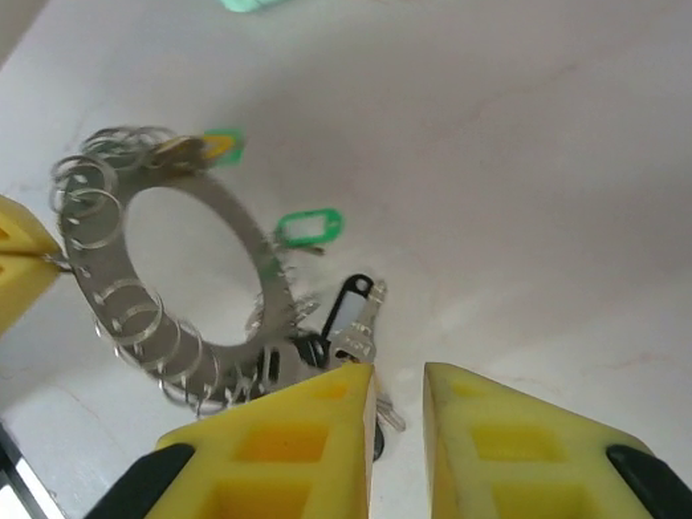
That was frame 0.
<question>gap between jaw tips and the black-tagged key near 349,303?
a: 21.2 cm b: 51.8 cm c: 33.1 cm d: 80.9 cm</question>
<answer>a</answer>
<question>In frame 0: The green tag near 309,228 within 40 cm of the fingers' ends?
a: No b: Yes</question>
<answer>b</answer>
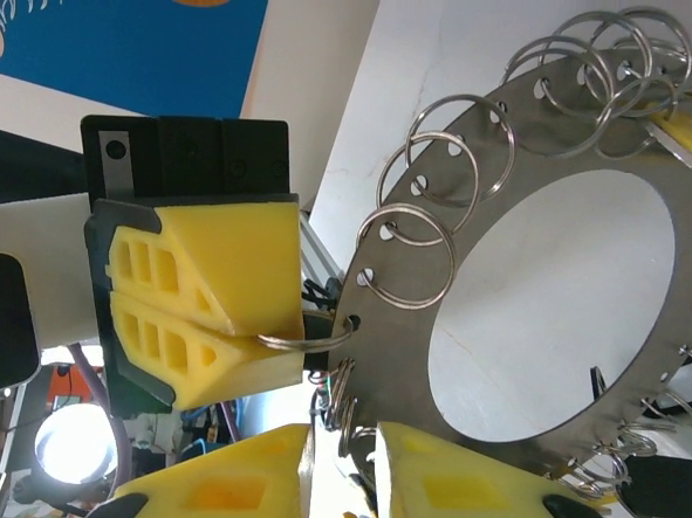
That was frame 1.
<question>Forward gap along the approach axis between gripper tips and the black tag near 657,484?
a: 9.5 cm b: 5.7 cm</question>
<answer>b</answer>
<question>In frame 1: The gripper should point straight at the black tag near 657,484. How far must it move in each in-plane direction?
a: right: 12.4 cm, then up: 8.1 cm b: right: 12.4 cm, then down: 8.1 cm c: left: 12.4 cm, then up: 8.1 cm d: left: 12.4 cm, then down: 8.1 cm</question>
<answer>b</answer>
